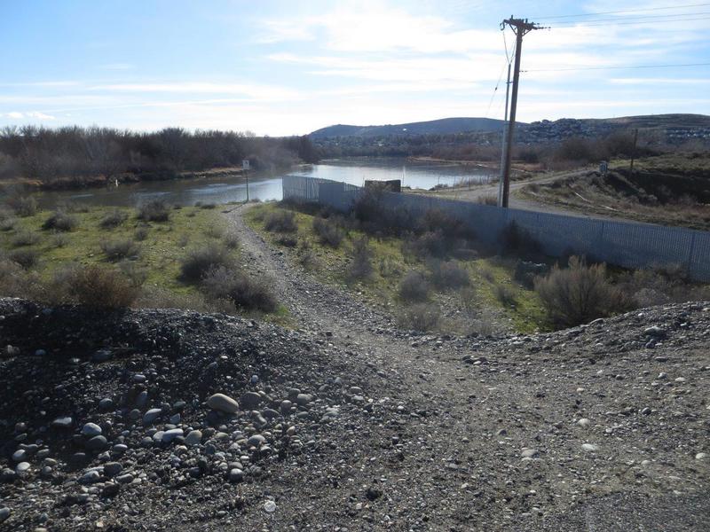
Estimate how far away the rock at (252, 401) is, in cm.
613.7
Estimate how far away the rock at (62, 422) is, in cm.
551.6
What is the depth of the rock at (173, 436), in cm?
539.5
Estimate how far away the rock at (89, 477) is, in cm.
479.7
